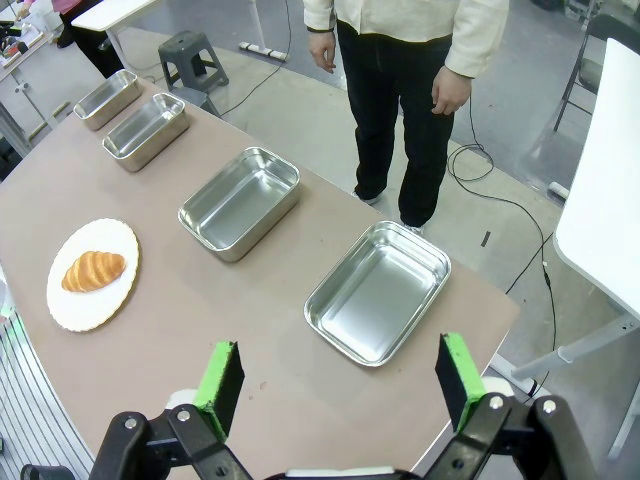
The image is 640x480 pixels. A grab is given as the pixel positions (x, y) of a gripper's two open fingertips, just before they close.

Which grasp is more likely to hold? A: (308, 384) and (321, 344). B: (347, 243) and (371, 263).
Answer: B

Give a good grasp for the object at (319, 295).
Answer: [[420, 295], [446, 298]]

